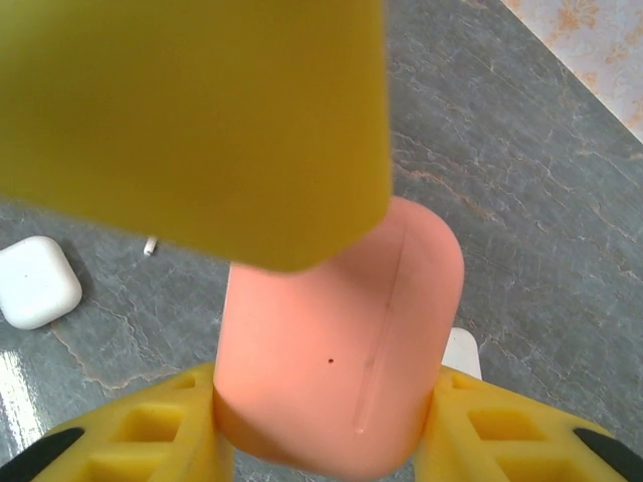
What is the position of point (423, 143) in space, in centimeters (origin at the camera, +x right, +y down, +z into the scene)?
(9.6, -9.3, 38.4)

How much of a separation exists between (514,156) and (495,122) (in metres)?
0.045

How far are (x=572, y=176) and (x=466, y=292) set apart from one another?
7.59 inches

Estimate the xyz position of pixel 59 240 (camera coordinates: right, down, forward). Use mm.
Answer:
(-194, 2, 283)

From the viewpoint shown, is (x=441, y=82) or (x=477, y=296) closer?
(x=477, y=296)

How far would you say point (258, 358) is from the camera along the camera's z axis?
2.74 inches

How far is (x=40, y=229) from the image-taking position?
0.933 feet

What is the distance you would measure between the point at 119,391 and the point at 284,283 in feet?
0.788

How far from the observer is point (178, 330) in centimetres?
27.3

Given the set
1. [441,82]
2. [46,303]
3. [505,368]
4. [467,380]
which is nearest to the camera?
[467,380]

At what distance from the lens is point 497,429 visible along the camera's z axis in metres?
0.070

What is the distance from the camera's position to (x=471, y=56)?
453mm

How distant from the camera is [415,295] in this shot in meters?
0.067

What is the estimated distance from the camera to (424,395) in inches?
2.89

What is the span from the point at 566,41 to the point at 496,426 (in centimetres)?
57.2

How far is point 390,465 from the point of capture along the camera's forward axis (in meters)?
0.073

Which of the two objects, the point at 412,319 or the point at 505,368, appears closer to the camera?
the point at 412,319

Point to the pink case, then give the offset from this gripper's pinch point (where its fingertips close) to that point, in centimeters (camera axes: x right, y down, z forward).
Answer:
(337, 351), offset (0.2, -1.5, -2.5)
